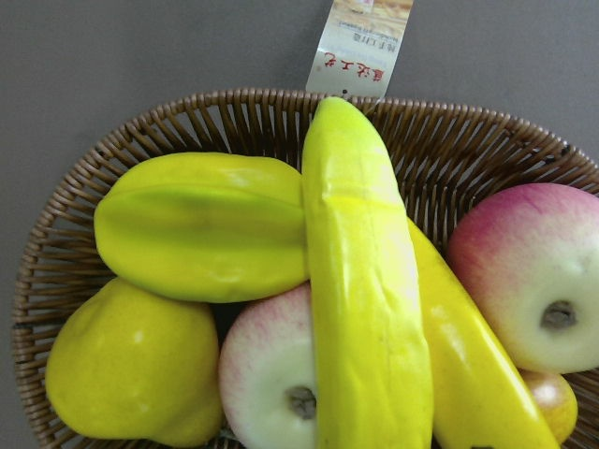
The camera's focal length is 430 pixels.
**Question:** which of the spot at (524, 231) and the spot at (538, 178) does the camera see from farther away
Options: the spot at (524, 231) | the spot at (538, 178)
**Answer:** the spot at (538, 178)

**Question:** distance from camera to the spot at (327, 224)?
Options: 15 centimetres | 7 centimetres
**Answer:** 15 centimetres

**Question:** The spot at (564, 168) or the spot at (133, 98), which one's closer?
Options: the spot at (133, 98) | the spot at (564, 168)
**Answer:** the spot at (564, 168)

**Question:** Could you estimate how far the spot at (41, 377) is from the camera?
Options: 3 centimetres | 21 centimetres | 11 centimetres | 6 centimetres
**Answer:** 21 centimetres

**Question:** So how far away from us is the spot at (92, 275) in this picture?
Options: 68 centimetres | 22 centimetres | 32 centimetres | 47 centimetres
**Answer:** 22 centimetres

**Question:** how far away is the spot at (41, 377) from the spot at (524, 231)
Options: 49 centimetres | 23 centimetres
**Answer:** 23 centimetres

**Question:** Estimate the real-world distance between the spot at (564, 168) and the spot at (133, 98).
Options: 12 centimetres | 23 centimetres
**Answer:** 23 centimetres

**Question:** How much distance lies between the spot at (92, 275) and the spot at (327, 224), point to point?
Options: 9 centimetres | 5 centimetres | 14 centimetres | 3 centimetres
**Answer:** 14 centimetres

